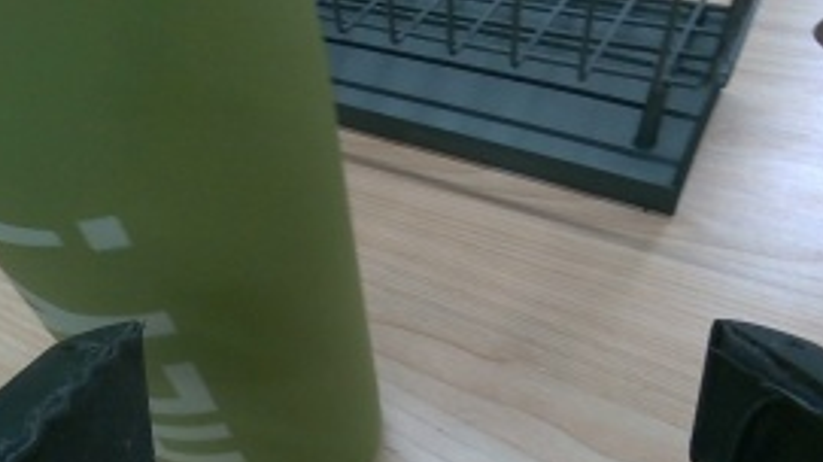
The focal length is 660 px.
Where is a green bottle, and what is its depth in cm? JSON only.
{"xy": [101, 83], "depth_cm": 8.3}
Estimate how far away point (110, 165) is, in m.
0.091
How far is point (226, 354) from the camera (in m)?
0.125
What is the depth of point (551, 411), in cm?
21.4
